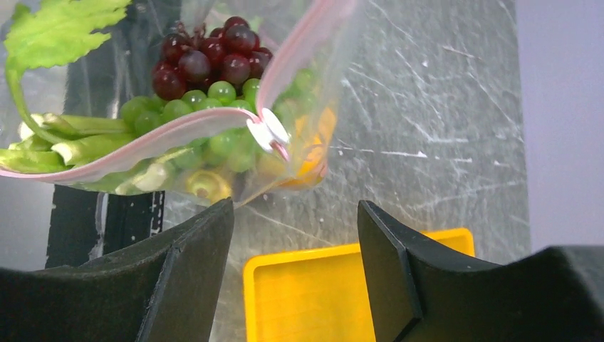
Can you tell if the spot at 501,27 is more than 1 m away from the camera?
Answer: No.
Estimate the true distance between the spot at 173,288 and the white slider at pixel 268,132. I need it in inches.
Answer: 2.4 in.
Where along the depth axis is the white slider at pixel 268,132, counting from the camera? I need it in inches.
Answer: 4.6 in.
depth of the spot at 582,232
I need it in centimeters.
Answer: 56.6 cm.
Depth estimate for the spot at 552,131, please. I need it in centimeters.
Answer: 62.7 cm.
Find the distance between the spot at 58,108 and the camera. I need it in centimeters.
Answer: 36.5 cm.
